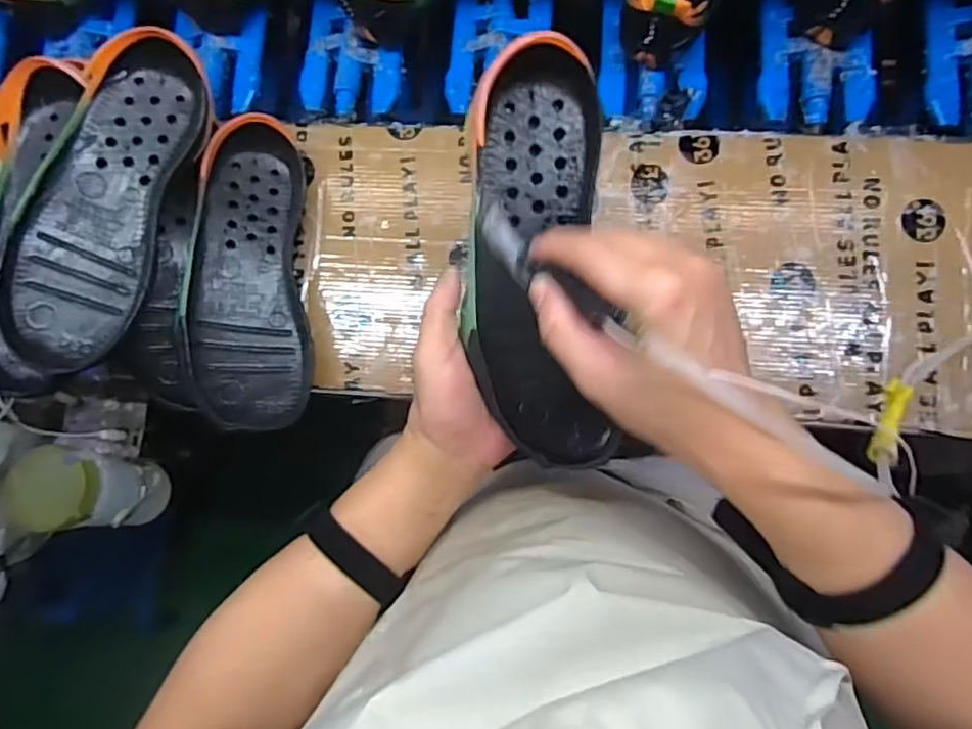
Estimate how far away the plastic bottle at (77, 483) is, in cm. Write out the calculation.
Edge pixels: (3, 489), (171, 489)
Physical size ≈ 15.7 cm
Size in the image = 171 - 3 = 168 px
Focal length ≈ 640 px
Distance from the camera = focal length × physical size / size in the image = 640 × 15.7 / 168 = 59.8 cm
